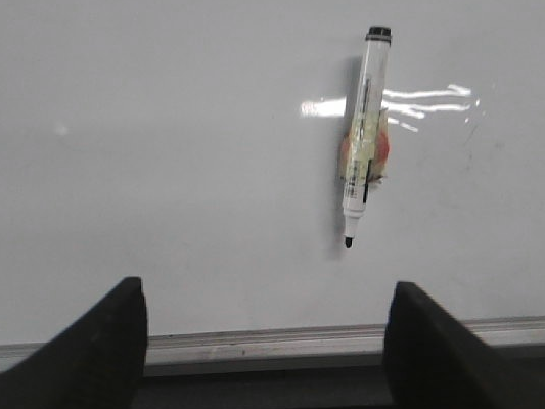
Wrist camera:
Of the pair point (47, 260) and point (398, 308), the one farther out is point (47, 260).
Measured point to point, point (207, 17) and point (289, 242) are 15.4 cm apart.
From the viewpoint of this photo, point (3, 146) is 32.2 cm away.
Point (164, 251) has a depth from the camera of 33.3 cm.
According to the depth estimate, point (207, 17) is 31.3 cm from the camera.
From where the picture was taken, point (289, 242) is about 33.3 cm away.
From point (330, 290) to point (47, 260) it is 18.6 cm.
